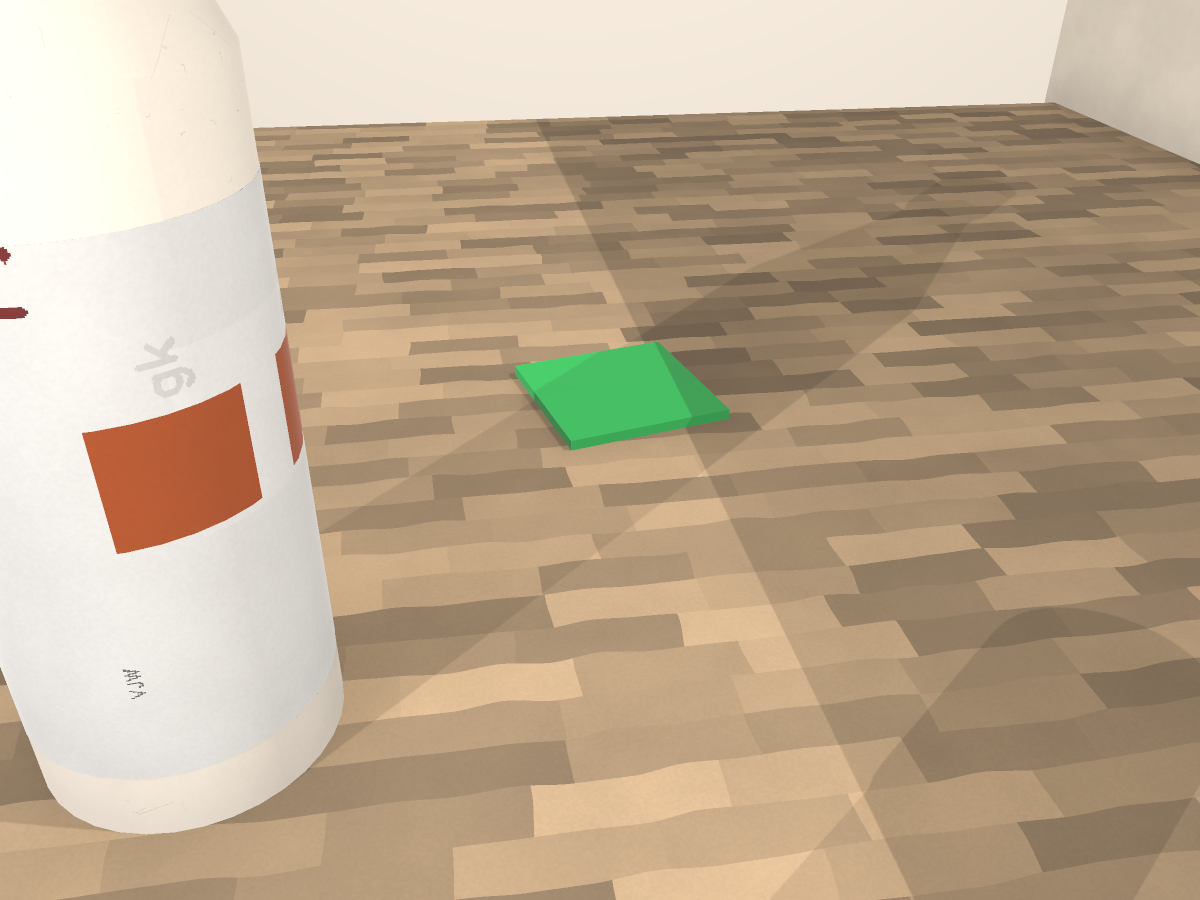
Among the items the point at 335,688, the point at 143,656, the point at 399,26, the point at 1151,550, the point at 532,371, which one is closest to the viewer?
the point at 143,656

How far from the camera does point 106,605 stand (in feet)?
0.55

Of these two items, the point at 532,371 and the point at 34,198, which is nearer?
the point at 34,198

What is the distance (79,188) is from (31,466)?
0.04 metres

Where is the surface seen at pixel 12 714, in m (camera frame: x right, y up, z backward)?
(-0.125, -0.056, -0.220)

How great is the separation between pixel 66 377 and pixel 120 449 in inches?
0.53

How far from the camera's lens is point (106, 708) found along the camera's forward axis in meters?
0.18

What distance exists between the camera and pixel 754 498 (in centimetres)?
29.4

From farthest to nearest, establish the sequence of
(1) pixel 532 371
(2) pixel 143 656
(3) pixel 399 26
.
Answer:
(3) pixel 399 26, (1) pixel 532 371, (2) pixel 143 656

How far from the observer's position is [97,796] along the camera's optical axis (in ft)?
0.62

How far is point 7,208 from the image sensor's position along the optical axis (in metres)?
0.13

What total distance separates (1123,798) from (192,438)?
0.612 feet

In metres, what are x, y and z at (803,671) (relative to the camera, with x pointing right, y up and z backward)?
(0.046, -0.050, -0.234)

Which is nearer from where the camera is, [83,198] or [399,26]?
[83,198]

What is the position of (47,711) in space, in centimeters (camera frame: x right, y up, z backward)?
(-9.7, -4.6, -18.1)

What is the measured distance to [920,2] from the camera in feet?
7.25

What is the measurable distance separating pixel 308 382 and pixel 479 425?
0.07m

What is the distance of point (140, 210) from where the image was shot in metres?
0.14

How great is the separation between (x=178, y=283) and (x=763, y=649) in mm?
152

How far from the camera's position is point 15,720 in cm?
21.9

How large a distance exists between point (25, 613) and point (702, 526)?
0.546 feet

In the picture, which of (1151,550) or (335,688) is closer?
(335,688)

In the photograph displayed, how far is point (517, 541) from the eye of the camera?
10.83 inches
